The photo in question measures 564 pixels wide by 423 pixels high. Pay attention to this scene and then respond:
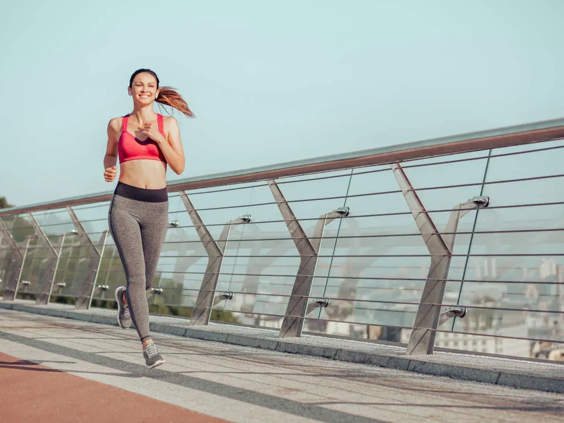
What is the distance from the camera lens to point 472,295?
153 inches

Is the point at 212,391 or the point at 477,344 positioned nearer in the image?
the point at 212,391

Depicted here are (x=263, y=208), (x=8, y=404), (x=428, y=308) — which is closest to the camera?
(x=8, y=404)

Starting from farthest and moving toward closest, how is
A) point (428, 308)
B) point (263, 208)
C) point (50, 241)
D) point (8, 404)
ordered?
point (50, 241) → point (263, 208) → point (428, 308) → point (8, 404)

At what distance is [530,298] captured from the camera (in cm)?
354

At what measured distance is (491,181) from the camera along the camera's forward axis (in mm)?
3903

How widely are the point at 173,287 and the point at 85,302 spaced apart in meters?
2.29

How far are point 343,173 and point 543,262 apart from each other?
1852mm

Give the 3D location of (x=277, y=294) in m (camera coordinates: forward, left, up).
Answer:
(5.38, 0.04, -0.75)

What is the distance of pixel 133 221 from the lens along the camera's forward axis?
3488 mm

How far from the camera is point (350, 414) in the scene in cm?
237

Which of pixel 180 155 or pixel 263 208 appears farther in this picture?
pixel 263 208

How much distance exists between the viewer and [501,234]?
384 cm

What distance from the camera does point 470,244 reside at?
400cm

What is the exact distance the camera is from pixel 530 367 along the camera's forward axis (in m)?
3.39

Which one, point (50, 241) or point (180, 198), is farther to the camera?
point (50, 241)

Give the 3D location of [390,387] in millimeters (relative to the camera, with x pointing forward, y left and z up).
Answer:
(3103, -563, -915)

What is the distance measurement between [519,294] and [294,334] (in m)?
2.02

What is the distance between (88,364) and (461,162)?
2755mm

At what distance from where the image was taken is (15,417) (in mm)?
2281

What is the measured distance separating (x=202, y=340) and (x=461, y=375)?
264 centimetres

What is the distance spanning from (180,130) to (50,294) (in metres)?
6.35

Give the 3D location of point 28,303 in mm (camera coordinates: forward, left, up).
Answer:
(9632, 4080, -1482)
